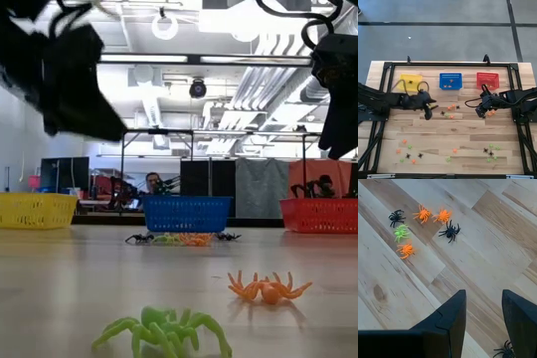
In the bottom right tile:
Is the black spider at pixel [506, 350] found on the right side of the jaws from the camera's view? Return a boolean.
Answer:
true
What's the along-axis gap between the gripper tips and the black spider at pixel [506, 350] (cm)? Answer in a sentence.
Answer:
The approach depth from the fingertips to the black spider at pixel [506, 350] is about 5.4 cm.
